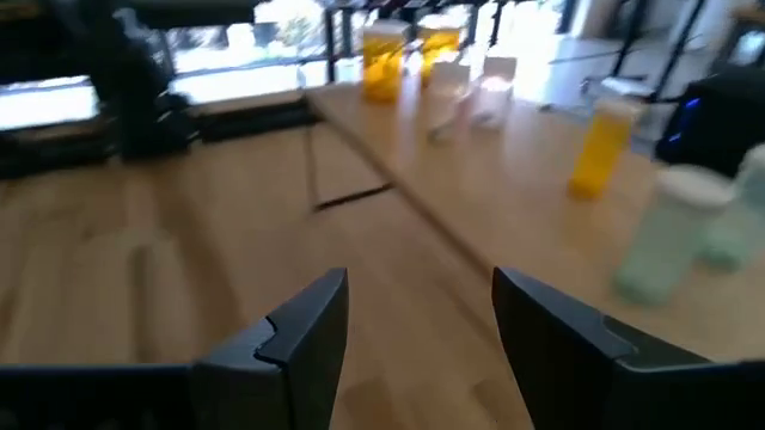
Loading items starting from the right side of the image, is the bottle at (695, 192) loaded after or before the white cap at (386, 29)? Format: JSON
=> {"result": "before"}
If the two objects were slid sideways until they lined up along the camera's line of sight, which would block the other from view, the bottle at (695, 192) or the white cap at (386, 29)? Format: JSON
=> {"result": "the bottle"}
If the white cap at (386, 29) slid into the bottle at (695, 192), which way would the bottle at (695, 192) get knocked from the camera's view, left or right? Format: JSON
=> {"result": "right"}
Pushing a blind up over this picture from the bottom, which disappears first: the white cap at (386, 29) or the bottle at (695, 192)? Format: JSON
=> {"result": "the bottle"}
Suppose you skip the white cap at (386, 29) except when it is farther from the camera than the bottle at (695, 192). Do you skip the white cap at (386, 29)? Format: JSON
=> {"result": "no"}
